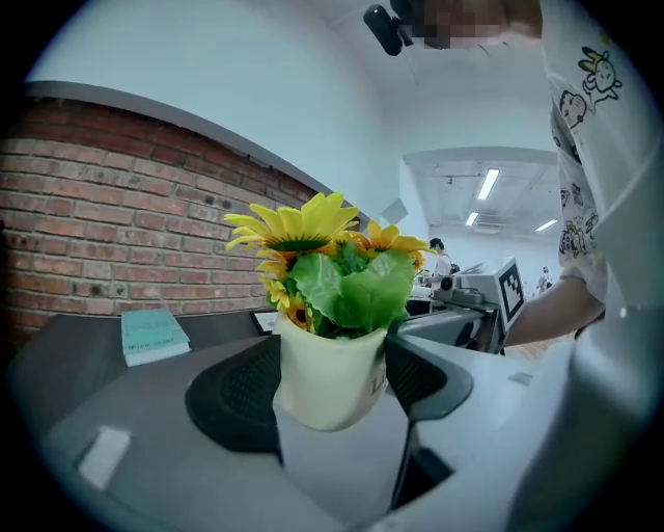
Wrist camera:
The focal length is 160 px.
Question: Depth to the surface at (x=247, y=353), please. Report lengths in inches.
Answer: The surface at (x=247, y=353) lies at roughly 2 inches from the camera.

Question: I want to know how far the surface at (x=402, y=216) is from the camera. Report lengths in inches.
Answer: The depth at the surface at (x=402, y=216) is 59 inches.

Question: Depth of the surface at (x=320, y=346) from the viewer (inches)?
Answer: The surface at (x=320, y=346) is at a depth of 3 inches.

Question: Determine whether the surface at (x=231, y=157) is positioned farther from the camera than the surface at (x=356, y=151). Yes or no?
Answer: no

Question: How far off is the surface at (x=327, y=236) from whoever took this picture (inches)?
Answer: The surface at (x=327, y=236) sits 4 inches from the camera.

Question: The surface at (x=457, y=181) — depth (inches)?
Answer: Looking through the camera, the surface at (x=457, y=181) is about 104 inches away.

